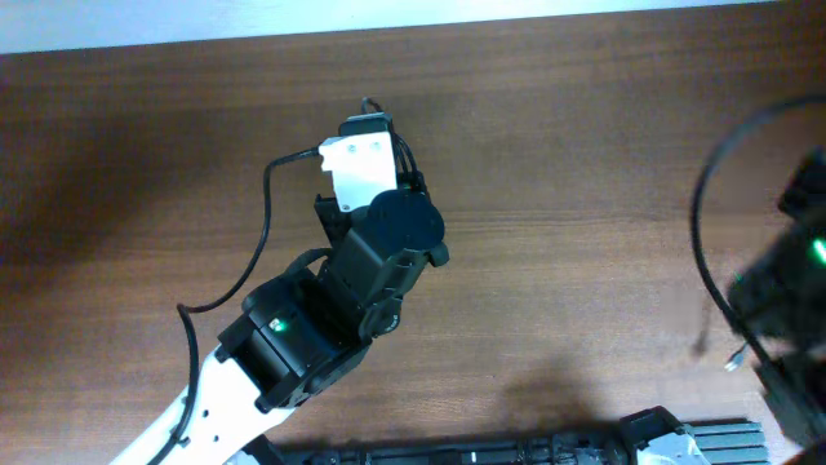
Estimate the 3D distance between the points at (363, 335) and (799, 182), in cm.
33.9
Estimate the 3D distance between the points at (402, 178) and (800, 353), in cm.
31.5
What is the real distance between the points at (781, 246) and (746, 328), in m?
0.070
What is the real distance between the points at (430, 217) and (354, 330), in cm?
9.9
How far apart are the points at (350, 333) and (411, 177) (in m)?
0.152
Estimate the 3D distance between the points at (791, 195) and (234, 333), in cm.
42.2
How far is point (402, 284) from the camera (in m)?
0.424
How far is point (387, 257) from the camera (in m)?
0.380
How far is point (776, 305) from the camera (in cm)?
36.0
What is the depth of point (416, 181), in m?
0.509
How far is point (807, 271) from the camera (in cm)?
33.0
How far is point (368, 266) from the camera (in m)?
0.389
